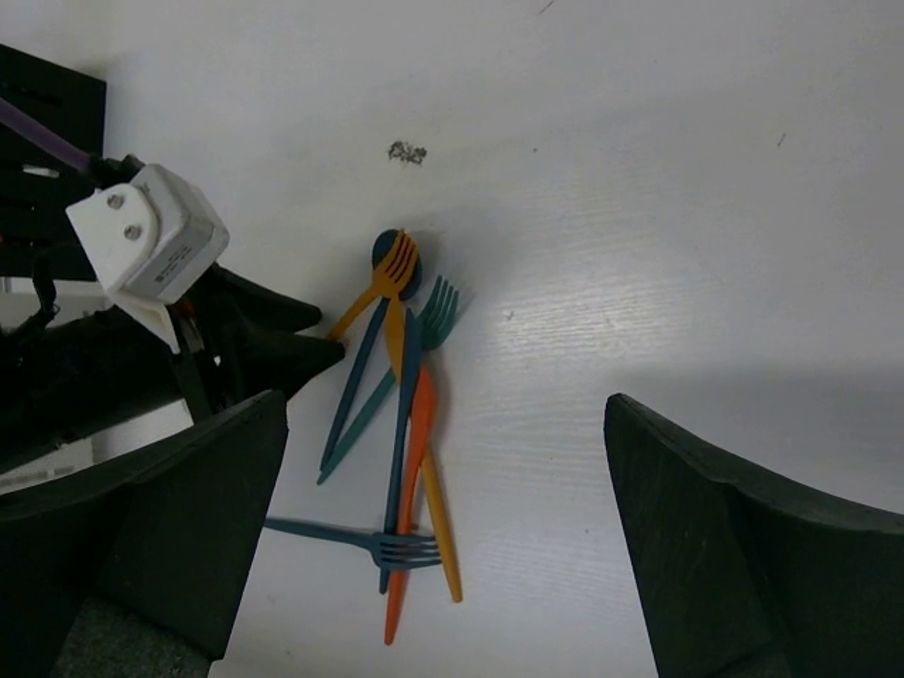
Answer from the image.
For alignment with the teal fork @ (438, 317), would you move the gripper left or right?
left
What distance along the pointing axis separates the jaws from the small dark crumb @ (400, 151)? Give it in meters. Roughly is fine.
0.23m
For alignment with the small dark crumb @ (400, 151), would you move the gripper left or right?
left
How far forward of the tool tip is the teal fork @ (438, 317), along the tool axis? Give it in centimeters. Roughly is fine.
14cm
